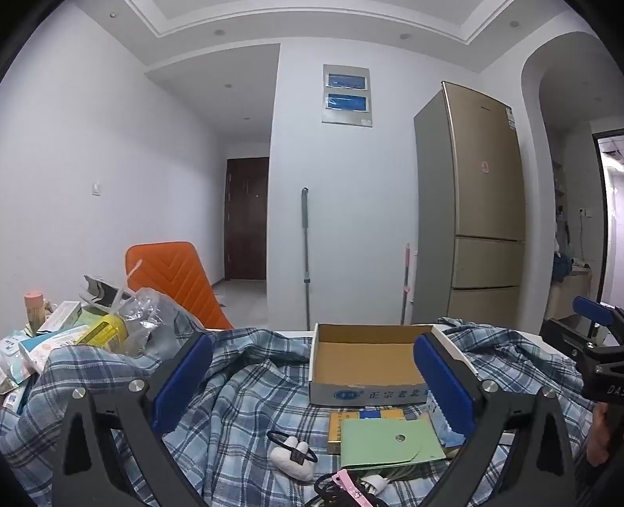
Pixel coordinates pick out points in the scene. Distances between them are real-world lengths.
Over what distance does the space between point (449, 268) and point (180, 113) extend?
3013mm

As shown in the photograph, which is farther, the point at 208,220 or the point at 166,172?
the point at 208,220

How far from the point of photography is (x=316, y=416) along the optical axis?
9.90 inches

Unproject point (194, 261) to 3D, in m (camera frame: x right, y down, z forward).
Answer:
(-0.479, 0.028, 0.911)

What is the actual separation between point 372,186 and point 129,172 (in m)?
1.940

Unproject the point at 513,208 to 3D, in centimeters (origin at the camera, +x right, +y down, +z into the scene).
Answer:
(106.9, -25.3, 94.3)

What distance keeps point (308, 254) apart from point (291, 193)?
38.3cm

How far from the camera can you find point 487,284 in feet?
3.231

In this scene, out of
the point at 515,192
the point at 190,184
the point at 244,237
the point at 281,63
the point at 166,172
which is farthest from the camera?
the point at 244,237

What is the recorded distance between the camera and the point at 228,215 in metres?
4.022

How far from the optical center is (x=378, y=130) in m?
1.397

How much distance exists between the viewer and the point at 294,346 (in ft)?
1.255

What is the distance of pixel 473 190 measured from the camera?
94.0cm

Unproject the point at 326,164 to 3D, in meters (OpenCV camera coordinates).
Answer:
(0.087, -0.546, 1.425)

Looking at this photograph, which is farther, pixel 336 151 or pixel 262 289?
pixel 262 289

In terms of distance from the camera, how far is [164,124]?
191.8cm

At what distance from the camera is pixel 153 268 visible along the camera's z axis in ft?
2.389

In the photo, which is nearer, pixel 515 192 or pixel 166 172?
pixel 515 192

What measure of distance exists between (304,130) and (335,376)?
1441 mm

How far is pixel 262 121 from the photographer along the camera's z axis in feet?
9.886

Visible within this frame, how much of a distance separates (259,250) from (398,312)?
2.943 metres

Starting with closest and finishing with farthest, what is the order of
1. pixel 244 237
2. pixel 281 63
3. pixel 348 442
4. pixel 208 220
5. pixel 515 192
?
pixel 348 442 → pixel 515 192 → pixel 281 63 → pixel 208 220 → pixel 244 237

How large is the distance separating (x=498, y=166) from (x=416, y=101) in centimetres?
80.1
